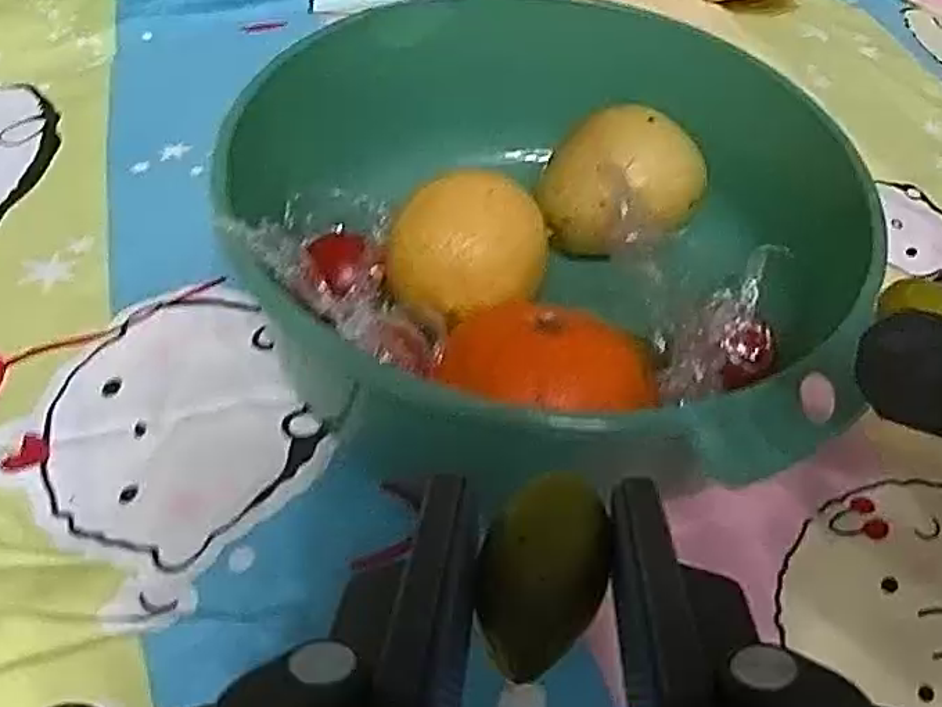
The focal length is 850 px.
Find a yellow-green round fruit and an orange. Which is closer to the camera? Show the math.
Yellow-green round fruit: pixel (621, 176), depth ≈ 30.3 cm
Orange: pixel (542, 356), depth ≈ 22.3 cm
Comparison: 22.3 < 30.3
Answer: orange
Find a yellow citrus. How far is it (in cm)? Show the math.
Position in the image: (467, 240)
Opposite edges: (384, 274), (543, 215)
Size in pixels = sqrt((543 - 384)^2 + (274 - 215)^2) = 170 px
True size ≈ 5.5 cm
Distance from the camera = focal length * true size / size in pixels = 850 * 5.5 / 170 = 27.5 cm
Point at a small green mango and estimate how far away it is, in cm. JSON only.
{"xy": [542, 587], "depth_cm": 10.9}
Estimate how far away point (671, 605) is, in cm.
8.9
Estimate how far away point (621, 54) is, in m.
0.331
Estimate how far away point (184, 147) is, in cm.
34.9
